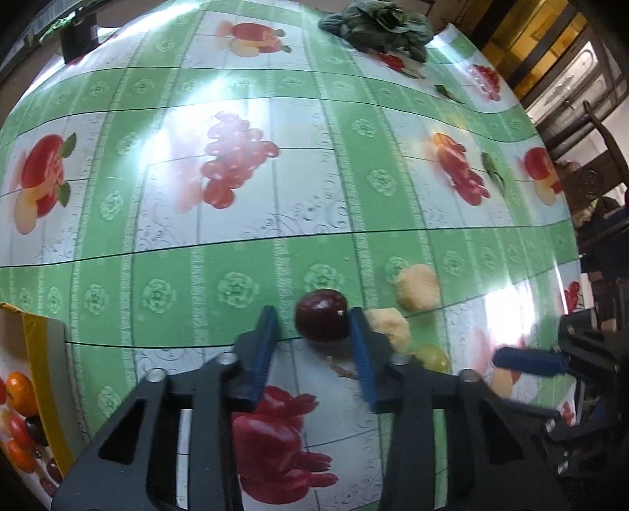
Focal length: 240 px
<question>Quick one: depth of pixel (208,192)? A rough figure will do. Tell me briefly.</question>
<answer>Its depth is about 14 cm.</answer>
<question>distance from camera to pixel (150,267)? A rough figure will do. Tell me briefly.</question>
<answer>It's about 12 cm away.</answer>
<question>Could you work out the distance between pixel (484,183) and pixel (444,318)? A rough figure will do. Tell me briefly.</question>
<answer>Best guess: 16 cm.</answer>
